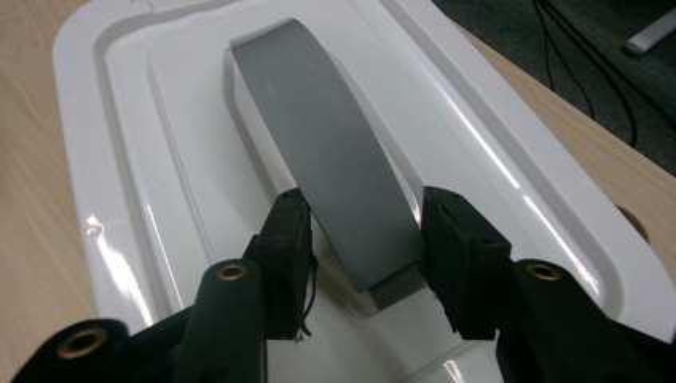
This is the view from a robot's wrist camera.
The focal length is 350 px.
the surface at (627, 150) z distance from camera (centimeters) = 30.1
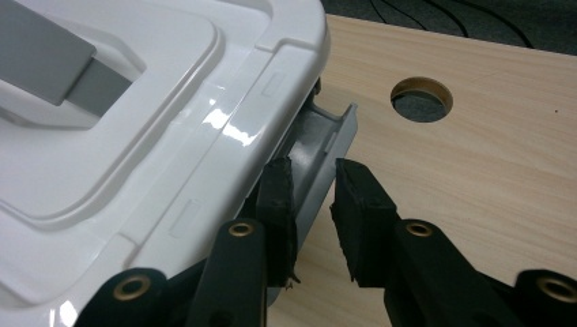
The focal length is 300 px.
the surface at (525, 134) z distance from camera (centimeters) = 22.2
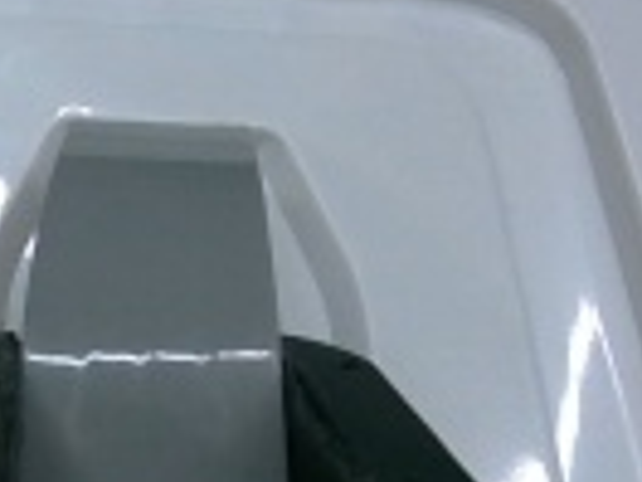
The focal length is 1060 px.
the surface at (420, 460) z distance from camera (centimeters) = 8.4
